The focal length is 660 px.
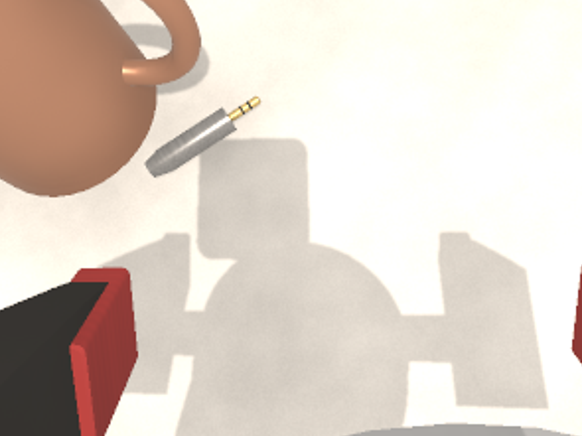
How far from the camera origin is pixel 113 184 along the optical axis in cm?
26.5

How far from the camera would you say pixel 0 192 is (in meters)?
0.275

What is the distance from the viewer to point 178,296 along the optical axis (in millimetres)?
245

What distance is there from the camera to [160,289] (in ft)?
0.812

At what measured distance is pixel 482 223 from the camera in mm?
230

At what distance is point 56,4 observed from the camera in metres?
0.200

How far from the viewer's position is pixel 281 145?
0.836ft

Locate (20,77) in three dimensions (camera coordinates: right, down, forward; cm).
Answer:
(-8.2, -4.3, 19.9)

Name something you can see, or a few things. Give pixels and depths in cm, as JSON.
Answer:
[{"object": "plug", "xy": [196, 139], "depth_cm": 25.2}]

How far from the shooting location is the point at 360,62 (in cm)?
25.8
